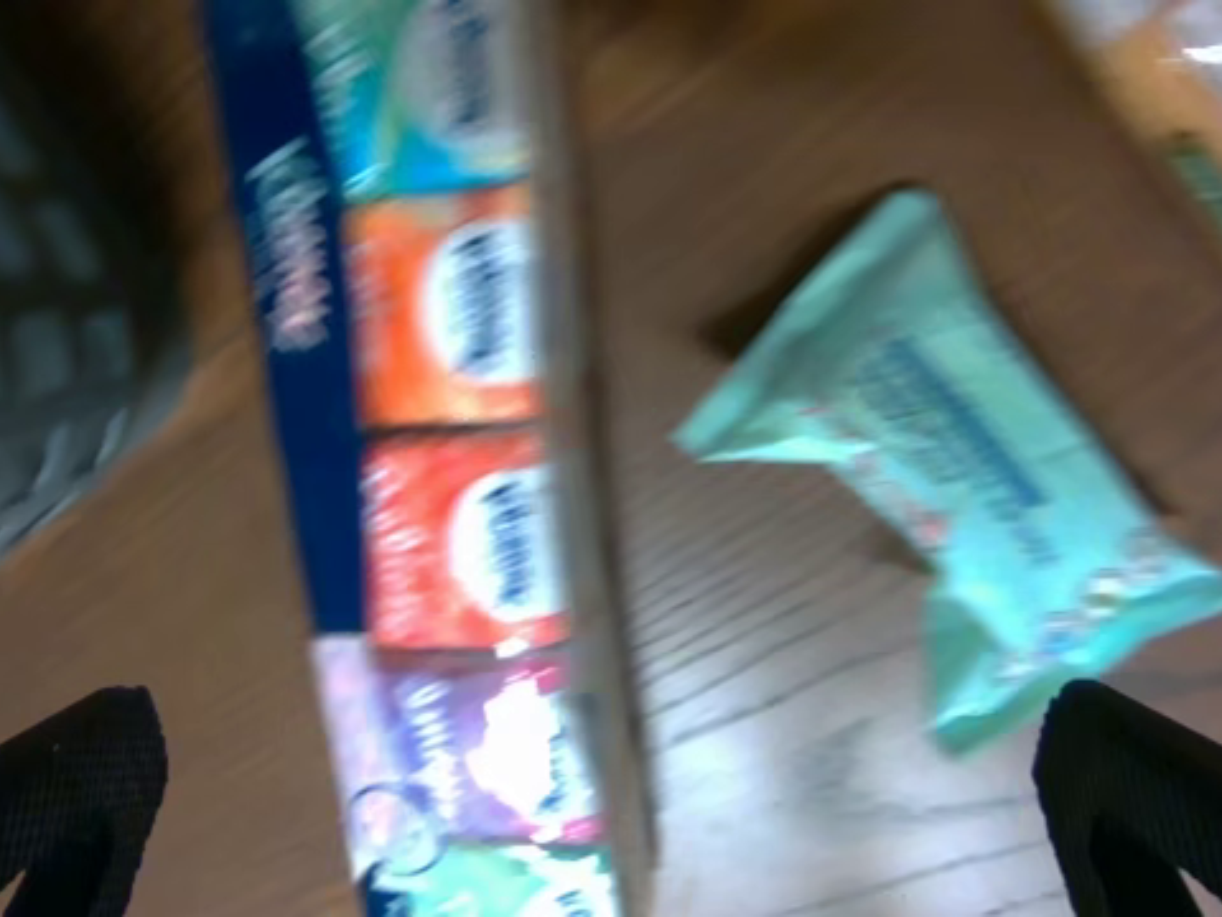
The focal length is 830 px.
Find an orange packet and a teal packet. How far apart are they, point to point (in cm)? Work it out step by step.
Orange packet: at (439, 245), depth: about 18.2 cm
Teal packet: at (411, 59), depth: about 17.6 cm
Difference across the image: about 3.9 cm
Depth difference = 18.2 - 17.6 = 0.6 cm
Distance = sqrt(difference across the image^2 + depth difference^2) = sqrt(3.9^2 + 0.6^2) = 3.9 cm
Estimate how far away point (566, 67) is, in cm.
22.5
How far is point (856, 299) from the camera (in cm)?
20.2
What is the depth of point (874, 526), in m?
0.237
